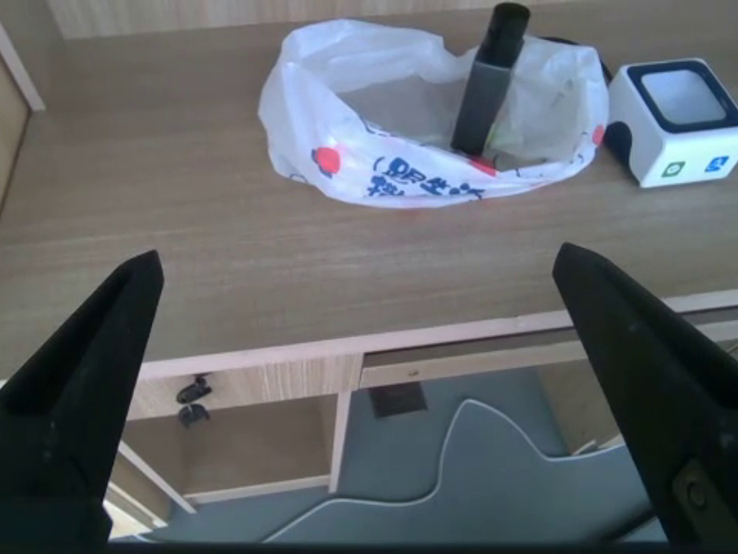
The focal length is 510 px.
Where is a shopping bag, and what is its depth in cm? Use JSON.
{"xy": [340, 139], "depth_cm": 40.1}
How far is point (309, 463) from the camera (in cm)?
89.6
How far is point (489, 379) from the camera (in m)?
1.126
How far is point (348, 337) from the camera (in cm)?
39.5
